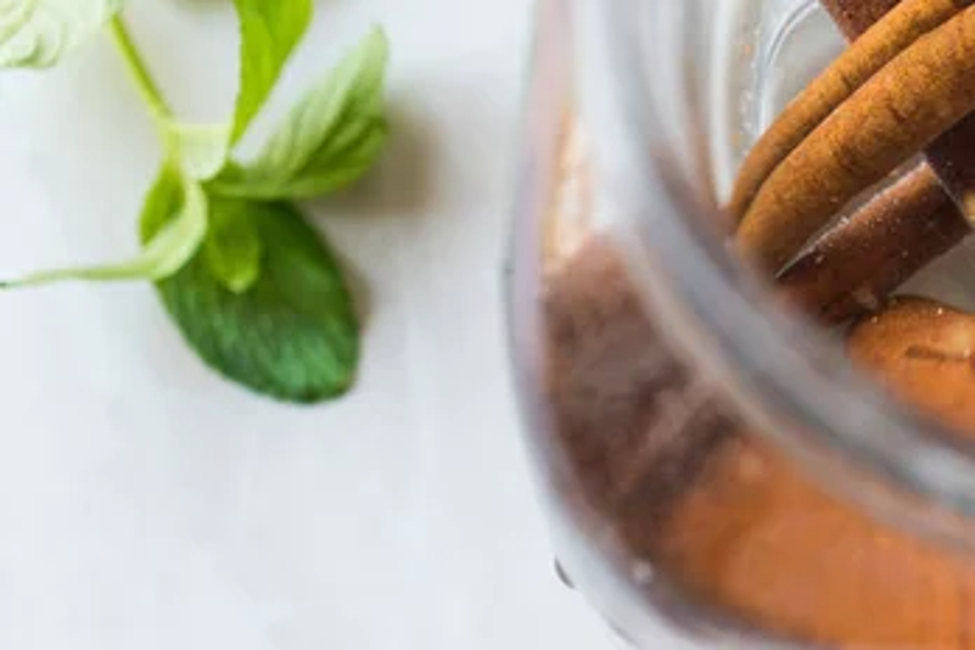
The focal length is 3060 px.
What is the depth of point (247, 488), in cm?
30.5
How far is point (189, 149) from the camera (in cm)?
30.6
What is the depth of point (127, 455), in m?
0.309
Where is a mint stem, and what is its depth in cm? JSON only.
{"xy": [141, 74], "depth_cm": 31.0}
